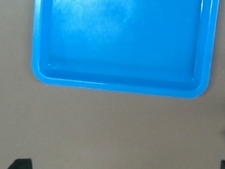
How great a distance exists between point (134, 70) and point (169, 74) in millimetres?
69

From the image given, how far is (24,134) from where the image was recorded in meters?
0.674

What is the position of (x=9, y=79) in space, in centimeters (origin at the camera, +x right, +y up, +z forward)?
(-20.1, 1.2, 65.3)

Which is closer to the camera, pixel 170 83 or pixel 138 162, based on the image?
pixel 170 83

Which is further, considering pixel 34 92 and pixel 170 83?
pixel 34 92

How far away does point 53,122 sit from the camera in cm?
66.2

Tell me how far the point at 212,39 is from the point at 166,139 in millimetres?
220

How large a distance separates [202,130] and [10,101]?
0.388 metres

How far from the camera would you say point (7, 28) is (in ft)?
2.070

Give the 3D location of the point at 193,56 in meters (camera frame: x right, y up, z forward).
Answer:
(0.157, 0.055, 0.602)

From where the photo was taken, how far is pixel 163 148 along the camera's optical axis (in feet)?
2.128

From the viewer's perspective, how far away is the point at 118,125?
64.8 cm

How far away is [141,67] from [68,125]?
188mm

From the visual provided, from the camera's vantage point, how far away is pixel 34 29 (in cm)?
60.5

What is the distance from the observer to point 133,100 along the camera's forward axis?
63.4 cm

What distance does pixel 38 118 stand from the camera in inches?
26.13

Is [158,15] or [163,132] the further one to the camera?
[163,132]

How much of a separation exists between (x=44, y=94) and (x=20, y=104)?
0.055 meters

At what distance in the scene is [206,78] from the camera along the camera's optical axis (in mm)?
579

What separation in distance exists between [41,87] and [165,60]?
0.250 m

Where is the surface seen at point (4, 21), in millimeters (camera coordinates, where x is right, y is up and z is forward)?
(-207, 122, 629)
